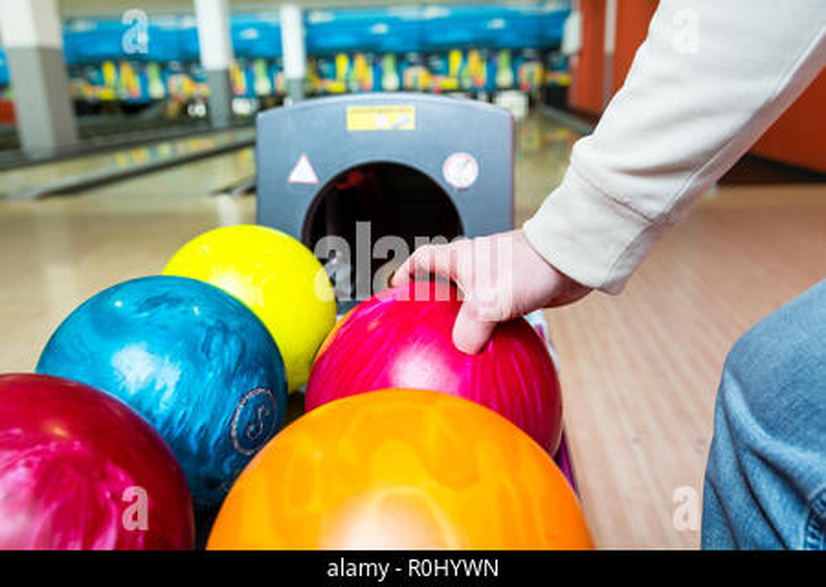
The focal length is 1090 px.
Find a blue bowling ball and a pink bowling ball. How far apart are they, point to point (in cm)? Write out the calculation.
Blue bowling ball: at (180, 371), depth: about 93.3 cm
Pink bowling ball: at (435, 362), depth: about 89.0 cm
Difference across the image: about 21.8 cm
Depth difference = 93.3 - 89.0 = 4.3 cm
Total distance = sqrt(difference across the image^2 + depth difference^2) = sqrt(21.8^2 + 4.3^2) = 22.2 cm
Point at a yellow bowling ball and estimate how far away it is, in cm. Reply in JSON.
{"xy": [267, 287], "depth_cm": 114.0}
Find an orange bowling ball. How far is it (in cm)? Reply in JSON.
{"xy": [402, 481], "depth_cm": 68.0}
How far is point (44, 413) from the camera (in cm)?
74.8
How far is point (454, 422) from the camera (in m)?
0.723
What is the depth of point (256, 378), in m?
0.982
